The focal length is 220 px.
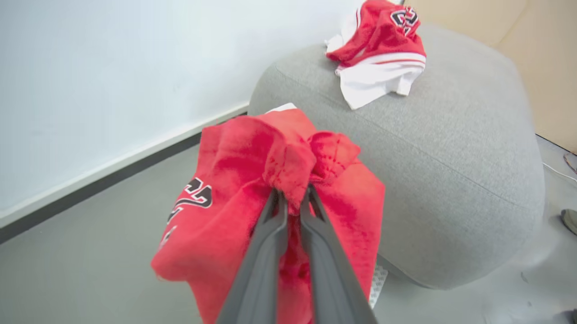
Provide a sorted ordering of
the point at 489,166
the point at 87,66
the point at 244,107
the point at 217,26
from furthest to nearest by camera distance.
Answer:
the point at 244,107
the point at 217,26
the point at 87,66
the point at 489,166

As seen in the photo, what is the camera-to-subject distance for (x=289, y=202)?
3.54 inches

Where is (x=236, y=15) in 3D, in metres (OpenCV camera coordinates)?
(-0.134, -0.399, 0.546)

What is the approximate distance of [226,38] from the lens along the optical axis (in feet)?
1.846

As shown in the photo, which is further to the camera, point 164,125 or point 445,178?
point 164,125

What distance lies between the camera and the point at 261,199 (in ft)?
0.327

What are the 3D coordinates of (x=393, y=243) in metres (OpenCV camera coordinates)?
(0.191, 0.130, 0.399)

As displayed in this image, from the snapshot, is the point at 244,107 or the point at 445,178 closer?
the point at 445,178

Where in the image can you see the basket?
(377, 279)

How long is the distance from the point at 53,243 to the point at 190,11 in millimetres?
574

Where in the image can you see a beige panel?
(541, 53)

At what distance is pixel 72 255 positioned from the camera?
428mm

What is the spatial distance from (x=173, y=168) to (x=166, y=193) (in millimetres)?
87

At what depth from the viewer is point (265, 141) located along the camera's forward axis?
0.333 feet

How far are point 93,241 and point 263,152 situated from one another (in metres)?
0.563

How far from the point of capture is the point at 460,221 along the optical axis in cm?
31.3

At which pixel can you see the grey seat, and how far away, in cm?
(451, 148), 32.1 cm

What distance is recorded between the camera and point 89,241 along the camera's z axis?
45.2 centimetres

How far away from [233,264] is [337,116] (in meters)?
0.330

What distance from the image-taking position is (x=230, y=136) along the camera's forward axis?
10.8 centimetres
